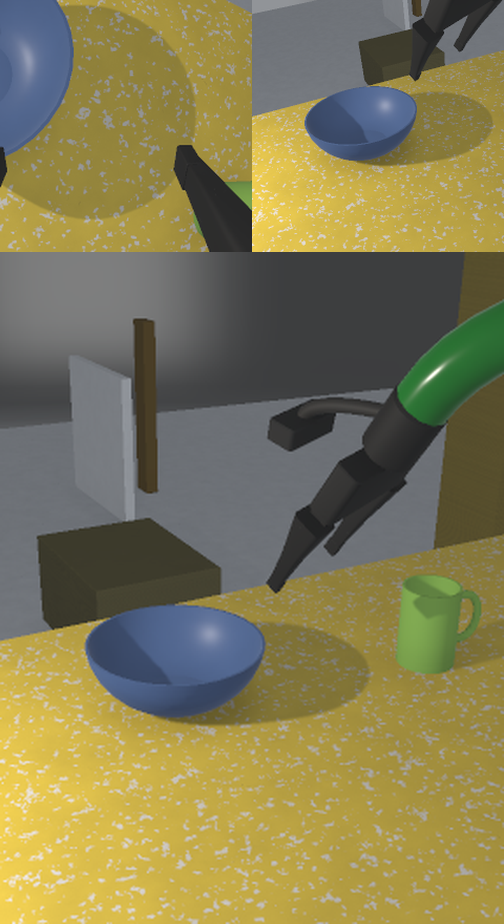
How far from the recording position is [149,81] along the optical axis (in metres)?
0.33

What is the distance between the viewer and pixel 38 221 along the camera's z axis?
273mm

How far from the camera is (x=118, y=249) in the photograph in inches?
11.39

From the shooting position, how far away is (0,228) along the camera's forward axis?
0.856 ft

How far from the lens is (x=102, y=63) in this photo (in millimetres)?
318

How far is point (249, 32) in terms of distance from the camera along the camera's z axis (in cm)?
38.8

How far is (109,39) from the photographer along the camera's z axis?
32.6 cm

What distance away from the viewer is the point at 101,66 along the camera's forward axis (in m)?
0.32
